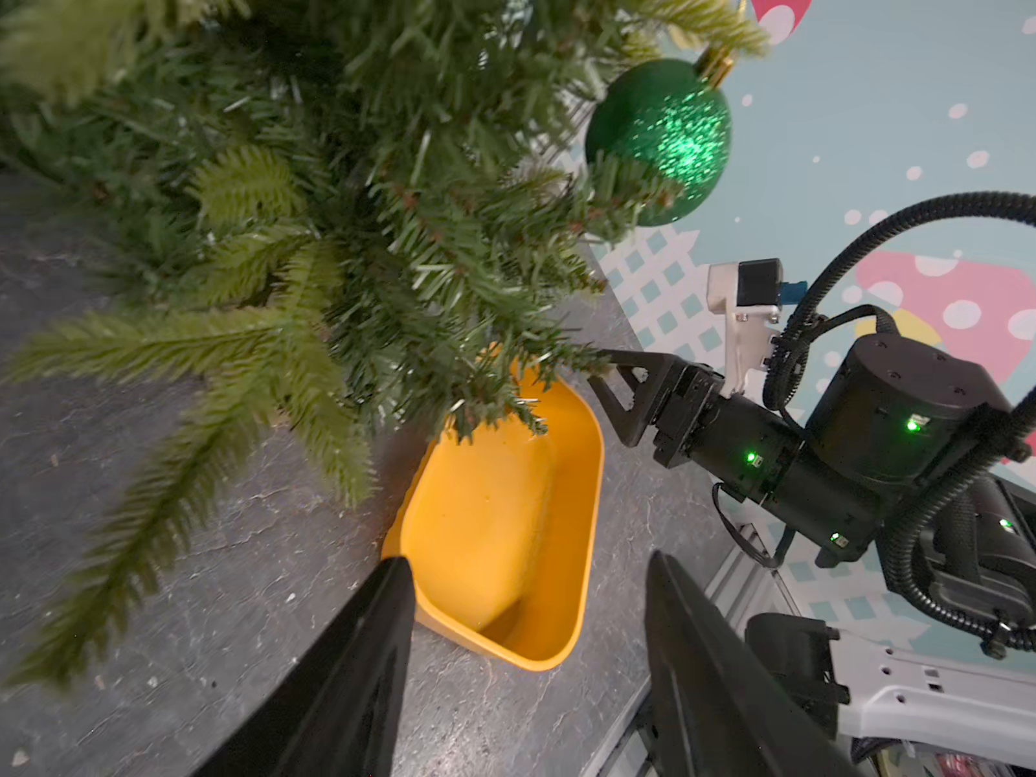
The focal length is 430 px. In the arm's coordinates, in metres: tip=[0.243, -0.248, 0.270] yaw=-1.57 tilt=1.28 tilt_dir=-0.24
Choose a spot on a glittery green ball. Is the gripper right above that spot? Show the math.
Glittery green ball: pixel (662, 122)
Spot straight below the gripper: (242, 726)
Gap right in the image: about 0.010 m
Gap up in the image: about 0.140 m
Image right, in the arm's axes = (cos(yaw), sin(yaw)) = (cos(-1.57), sin(-1.57)) = (0.001, -1.000)
Image up, in the arm's axes = (-sin(yaw), cos(yaw)) = (1.000, 0.001)
Move = gap right * image right + gap up * image up = 0.010 * (0.001, -1.000) + 0.140 * (1.000, 0.001) = (0.140, -0.010) m
Goal = tip + move = (0.243, -0.248) + (0.140, -0.010) = (0.383, -0.258) m
Distance to move = sqrt(0.140^2 + (-0.010)^2) = 0.140 m
Lined up (within 0.02 m)? 0.140 >= 0.02, so no
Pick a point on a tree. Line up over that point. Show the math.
Tree: pixel (346, 230)
Spot straight below the gripper: (242, 726)
Gap right in the image: about -0.062 m (as if seen from straight overhead; perspective puts the point's pixel right of the landing spot)
Gap up in the image: about 0.147 m
Image right, in the arm's axes = (cos(yaw), sin(yaw)) = (cos(-1.57), sin(-1.57)) = (0.001, -1.000)
Image up, in the arm's axes = (-sin(yaw), cos(yaw)) = (1.000, 0.001)
Move = gap right * image right + gap up * image up = -0.062 * (0.001, -1.000) + 0.147 * (1.000, 0.001) = (0.147, 0.062) m
Goal = tip + move = (0.243, -0.248) + (0.147, 0.062) = (0.390, -0.186) m
Distance to move = sqrt(0.147^2 + 0.062^2) = 0.160 m
Lined up to begin with (within 0.02 m)? 0.160 >= 0.02, so no
